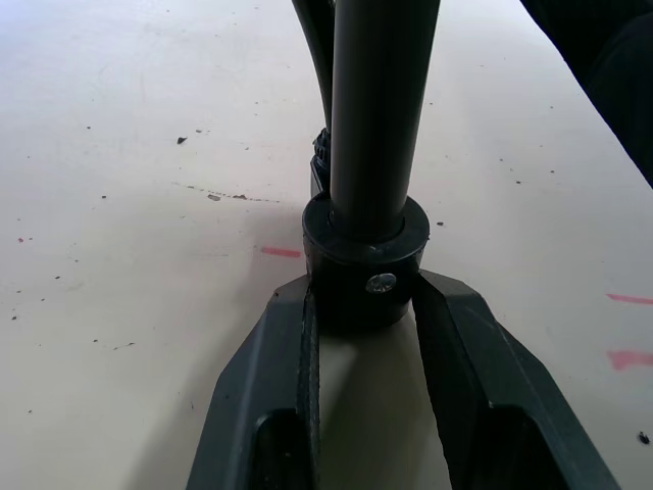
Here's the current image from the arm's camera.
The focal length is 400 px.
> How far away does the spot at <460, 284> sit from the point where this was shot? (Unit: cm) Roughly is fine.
8
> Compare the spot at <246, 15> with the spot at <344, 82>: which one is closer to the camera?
spot at <344, 82>
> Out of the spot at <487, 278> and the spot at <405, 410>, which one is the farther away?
spot at <487, 278>
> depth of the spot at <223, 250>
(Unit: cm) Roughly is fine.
12
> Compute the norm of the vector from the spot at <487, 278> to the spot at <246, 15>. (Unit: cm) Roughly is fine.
21
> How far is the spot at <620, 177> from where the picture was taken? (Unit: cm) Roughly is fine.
16
